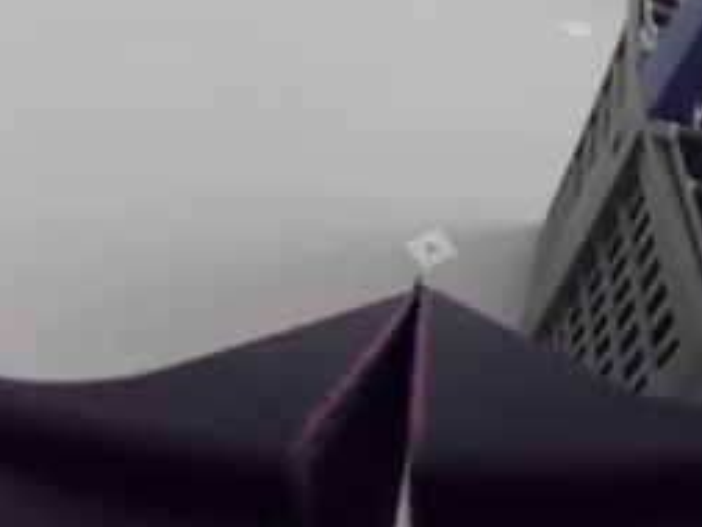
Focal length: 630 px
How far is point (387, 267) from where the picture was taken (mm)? About 248 mm.
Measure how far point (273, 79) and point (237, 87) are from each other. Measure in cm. About 2.0 cm.
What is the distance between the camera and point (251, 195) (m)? About 0.263 m.
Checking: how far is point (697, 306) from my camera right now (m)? About 0.106 m.
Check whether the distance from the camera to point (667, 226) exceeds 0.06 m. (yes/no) Yes.
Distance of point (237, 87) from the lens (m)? About 0.307 m.
